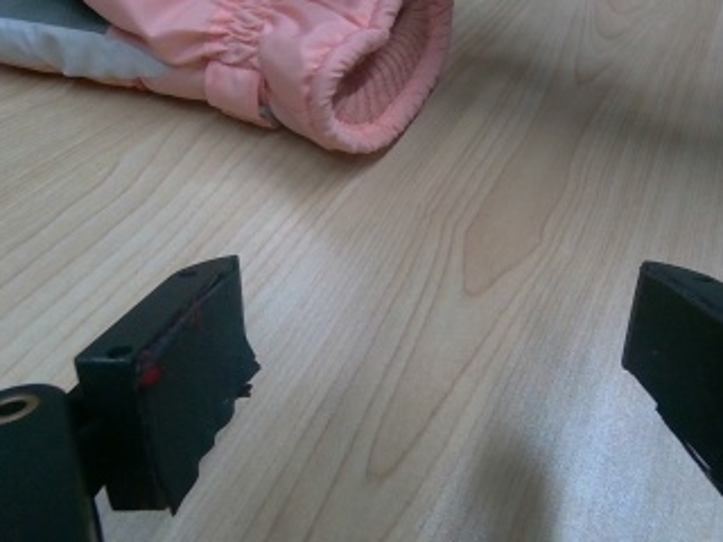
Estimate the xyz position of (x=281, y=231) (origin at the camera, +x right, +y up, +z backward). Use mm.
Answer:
(-25, 13, -159)

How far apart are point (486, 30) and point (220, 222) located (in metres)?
0.167

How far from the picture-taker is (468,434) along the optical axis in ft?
0.390

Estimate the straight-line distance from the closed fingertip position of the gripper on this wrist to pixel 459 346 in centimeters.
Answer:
2.7

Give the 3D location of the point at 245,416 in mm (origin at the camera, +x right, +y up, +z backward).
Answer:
(-28, -36, -122)

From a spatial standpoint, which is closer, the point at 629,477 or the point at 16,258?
the point at 629,477

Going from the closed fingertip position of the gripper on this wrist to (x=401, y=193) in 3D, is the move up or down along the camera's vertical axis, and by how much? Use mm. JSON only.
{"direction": "up", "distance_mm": 34}

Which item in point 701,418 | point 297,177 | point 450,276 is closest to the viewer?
point 701,418

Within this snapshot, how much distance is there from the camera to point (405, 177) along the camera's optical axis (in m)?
0.174

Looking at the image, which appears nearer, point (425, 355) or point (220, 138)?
point (425, 355)

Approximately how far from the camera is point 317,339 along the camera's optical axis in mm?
135

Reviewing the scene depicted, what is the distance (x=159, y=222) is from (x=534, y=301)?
4.71 inches

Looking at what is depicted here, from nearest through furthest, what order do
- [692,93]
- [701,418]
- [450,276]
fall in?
1. [701,418]
2. [450,276]
3. [692,93]

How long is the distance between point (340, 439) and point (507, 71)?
0.177m

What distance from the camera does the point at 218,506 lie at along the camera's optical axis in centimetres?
11.0

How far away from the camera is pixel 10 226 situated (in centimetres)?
16.0

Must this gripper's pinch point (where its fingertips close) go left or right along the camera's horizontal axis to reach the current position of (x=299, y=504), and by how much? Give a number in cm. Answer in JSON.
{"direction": "left", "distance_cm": 3.0}

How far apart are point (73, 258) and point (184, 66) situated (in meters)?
0.076

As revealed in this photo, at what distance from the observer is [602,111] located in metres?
0.198

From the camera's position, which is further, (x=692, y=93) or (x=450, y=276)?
(x=692, y=93)

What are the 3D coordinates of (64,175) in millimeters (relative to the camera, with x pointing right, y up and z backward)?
(-102, 33, -174)

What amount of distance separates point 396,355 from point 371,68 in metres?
0.100

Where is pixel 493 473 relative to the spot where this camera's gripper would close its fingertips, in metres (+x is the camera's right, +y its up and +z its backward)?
(0.015, -0.040, -0.001)

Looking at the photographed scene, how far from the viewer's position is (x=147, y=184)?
0.172 metres

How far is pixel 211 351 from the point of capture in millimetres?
84

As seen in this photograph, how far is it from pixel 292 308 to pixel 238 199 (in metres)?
0.048

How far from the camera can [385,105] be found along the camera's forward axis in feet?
0.572
